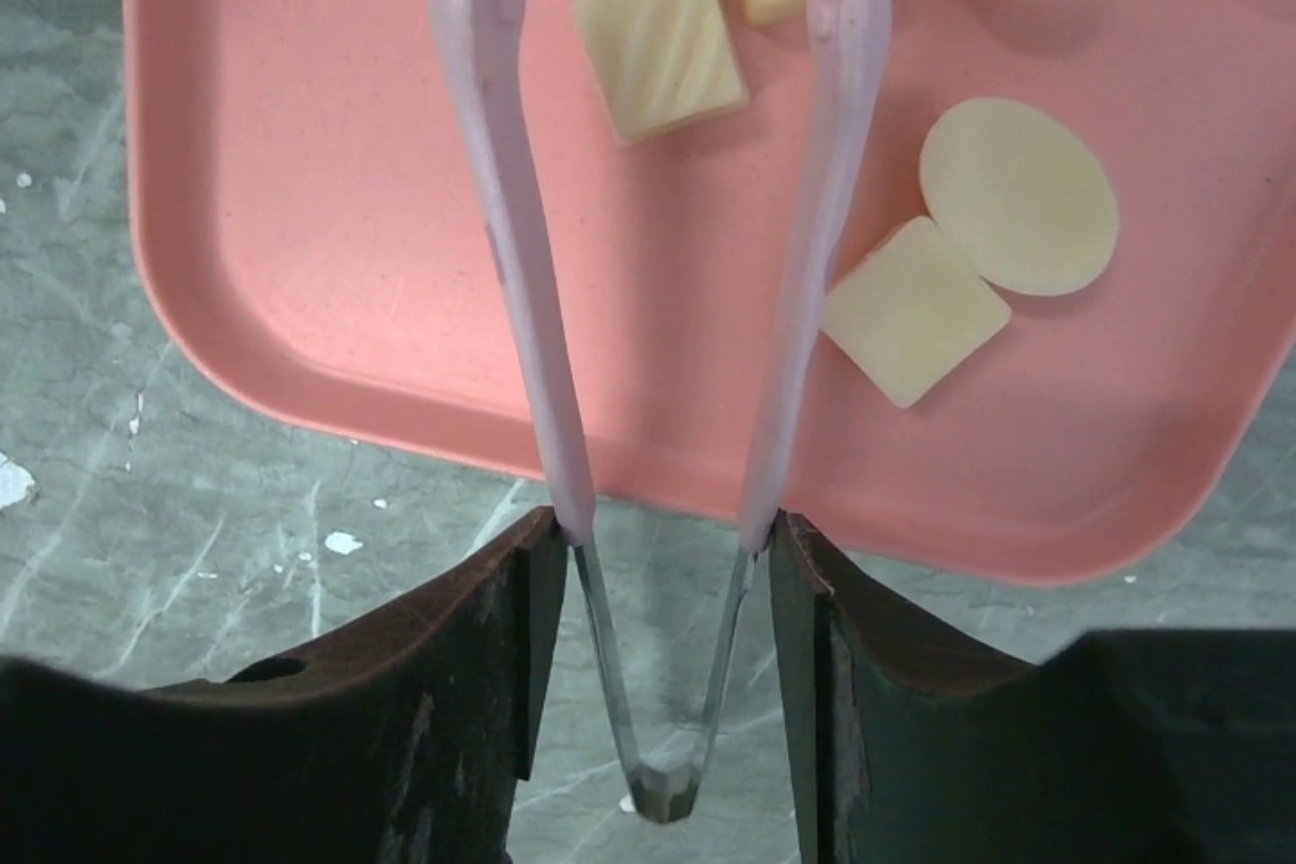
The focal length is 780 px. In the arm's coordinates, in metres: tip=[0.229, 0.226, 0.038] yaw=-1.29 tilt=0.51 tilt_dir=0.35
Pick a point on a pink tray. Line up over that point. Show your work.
Pink tray: pixel (1242, 103)
Going straight down, the gripper lands at: (676, 478)
Offset right in the image ≈ 0.105 m
Offset up in the image ≈ 0.075 m
Image right, in the arm's axes = (cos(yaw), sin(yaw)) = (cos(-1.29), sin(-1.29)) = (0.277, -0.961)
Image up, in the arm's axes = (-sin(yaw), cos(yaw)) = (0.961, 0.277)
Move = offset right × image right + offset up × image up = 0.105 × (0.277, -0.961) + 0.075 × (0.961, 0.277) = (0.101, -0.080) m
Target = tip + move = (0.229, 0.226) + (0.101, -0.080) = (0.330, 0.146) m
Distance to move = √(0.101² + (-0.080)²) = 0.129 m
Lined up to begin with (within 0.02 m)? 0.129 ≥ 0.02, so no
